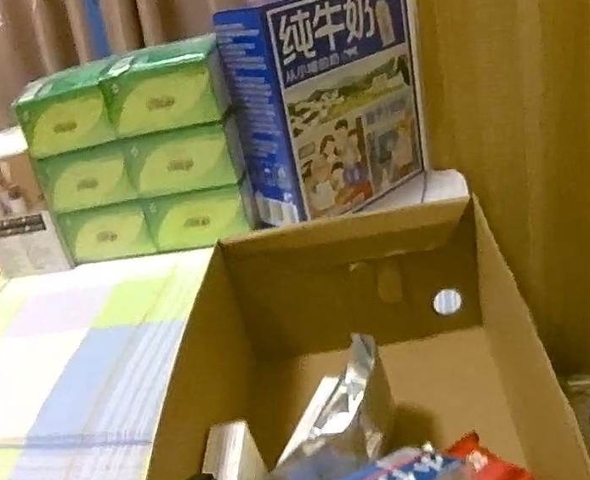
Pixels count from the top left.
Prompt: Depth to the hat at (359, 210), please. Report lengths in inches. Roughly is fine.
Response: I can't tell, because I don't see any hat.

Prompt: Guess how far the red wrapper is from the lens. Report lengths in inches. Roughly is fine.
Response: ~15 in

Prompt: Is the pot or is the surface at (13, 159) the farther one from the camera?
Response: I can't spot any pot.

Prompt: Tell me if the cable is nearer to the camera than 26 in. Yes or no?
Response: I'd need a view that shows the cable, and this one doesn't.

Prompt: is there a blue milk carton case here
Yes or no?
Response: yes

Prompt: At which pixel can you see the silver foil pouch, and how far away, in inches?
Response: (349, 412), 14 in

